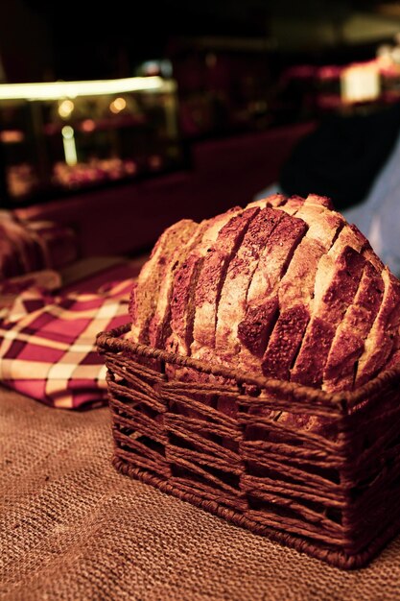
measured depth of the bread slice at (300, 287):
0.59 m.
